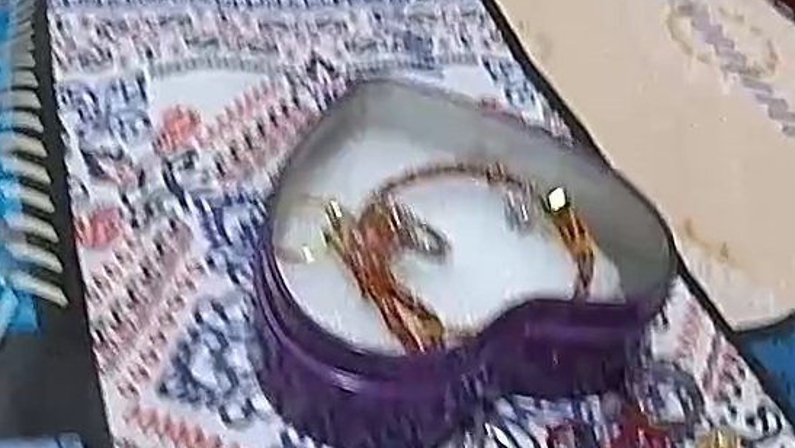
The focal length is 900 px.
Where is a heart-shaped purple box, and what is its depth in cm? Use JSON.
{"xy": [358, 397], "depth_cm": 18.1}
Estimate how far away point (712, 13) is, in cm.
38.1
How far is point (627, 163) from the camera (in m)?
0.292
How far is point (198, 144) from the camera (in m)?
0.251
